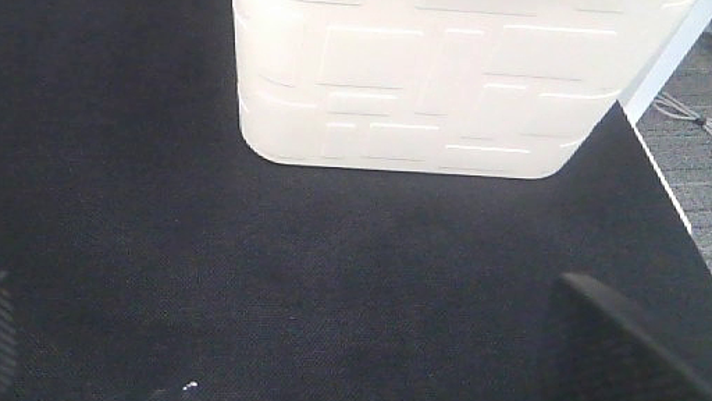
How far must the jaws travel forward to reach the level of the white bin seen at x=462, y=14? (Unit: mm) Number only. 219
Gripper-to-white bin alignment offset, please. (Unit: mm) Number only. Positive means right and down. (88, -12)
